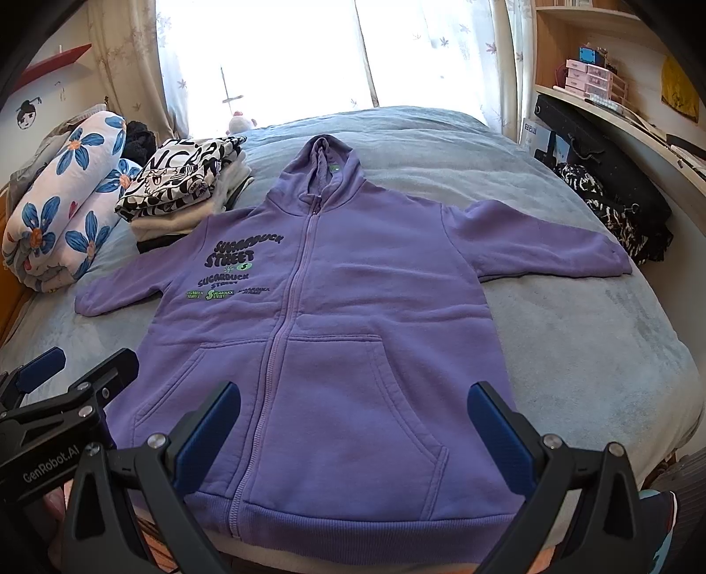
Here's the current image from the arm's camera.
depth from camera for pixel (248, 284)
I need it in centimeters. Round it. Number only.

37

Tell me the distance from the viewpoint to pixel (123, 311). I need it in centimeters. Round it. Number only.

38

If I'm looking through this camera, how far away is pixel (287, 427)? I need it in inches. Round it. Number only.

9

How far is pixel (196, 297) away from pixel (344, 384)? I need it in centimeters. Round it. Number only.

27

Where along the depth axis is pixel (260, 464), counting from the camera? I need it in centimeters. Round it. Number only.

20

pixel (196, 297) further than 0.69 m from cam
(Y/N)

N.

